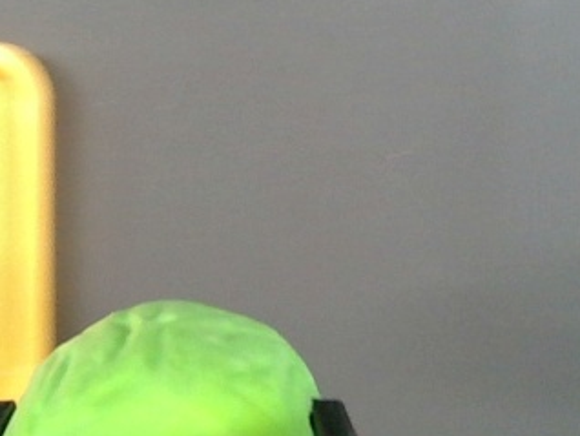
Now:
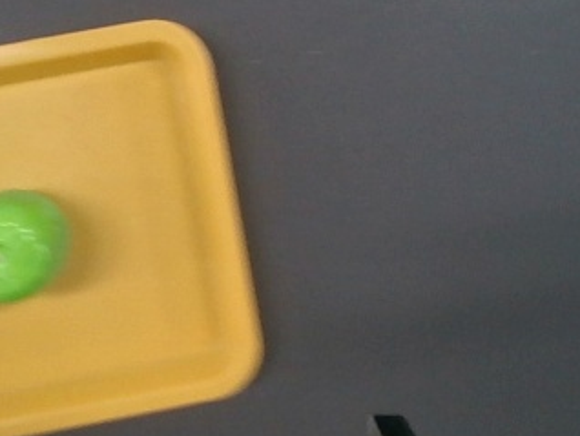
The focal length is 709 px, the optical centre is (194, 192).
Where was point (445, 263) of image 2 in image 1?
hidden
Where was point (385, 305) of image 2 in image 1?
hidden
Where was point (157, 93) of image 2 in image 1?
out of view
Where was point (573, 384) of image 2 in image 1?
out of view
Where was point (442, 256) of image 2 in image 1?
hidden
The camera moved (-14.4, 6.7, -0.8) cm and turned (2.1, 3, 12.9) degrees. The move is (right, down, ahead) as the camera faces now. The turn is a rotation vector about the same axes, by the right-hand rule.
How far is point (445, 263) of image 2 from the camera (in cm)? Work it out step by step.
Same point in image 1: hidden, so can't triangulate
Depth by eye ≈ 52.5 cm
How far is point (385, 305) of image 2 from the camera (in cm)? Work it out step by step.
Same point in image 1: hidden, so can't triangulate
Depth by eye ≈ 52.6 cm
